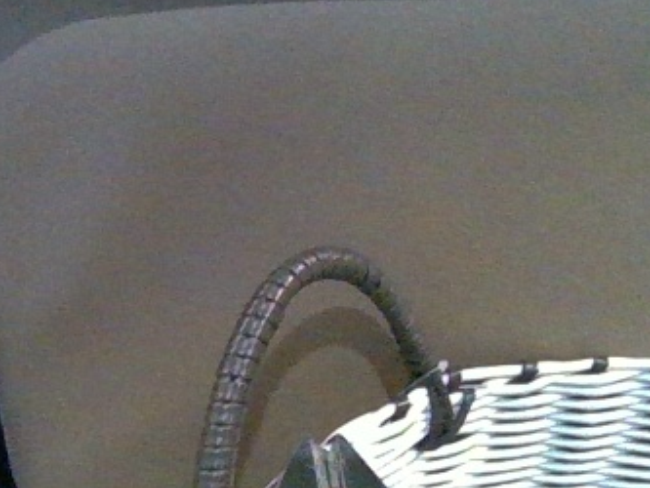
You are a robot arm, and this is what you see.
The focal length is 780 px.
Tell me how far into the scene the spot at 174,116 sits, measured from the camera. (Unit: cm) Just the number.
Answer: 28.9
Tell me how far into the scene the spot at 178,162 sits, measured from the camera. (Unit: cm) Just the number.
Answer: 29.7
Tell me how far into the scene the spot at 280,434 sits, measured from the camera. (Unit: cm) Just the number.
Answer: 37.1
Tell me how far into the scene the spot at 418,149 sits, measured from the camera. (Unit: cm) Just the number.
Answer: 30.5
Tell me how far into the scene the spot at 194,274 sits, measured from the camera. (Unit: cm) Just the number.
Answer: 32.1
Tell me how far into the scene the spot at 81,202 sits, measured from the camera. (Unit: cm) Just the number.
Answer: 30.2
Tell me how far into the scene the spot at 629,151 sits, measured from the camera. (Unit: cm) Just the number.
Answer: 31.5
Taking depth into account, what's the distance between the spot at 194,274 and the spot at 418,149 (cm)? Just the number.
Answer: 10.4
